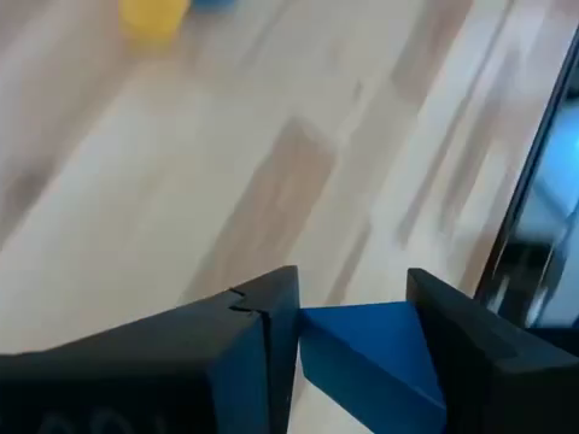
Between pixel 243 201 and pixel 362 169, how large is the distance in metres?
0.097

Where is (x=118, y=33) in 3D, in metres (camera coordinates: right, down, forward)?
(-0.091, -0.099, 0.215)

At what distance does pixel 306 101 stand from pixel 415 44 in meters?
0.119

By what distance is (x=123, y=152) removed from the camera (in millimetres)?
217

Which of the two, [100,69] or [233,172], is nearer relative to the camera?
[100,69]

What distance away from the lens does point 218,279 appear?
0.240 m

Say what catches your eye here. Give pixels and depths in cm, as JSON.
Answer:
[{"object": "blue block", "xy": [372, 355], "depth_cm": 8.2}]

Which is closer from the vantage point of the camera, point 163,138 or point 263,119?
point 163,138

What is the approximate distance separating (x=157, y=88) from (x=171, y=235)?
0.273ft

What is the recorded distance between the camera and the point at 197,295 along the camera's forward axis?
23.5cm

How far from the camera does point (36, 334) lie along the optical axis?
0.654 ft

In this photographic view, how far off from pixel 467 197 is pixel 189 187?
9.61 inches

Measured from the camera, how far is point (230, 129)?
244 millimetres

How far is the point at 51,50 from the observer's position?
0.202 metres

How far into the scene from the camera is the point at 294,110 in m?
0.263

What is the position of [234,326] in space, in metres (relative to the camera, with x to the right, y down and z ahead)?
(-0.008, 0.017, 0.061)

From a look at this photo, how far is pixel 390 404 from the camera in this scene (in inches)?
3.18

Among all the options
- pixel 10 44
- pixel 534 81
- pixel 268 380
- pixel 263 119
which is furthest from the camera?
pixel 534 81
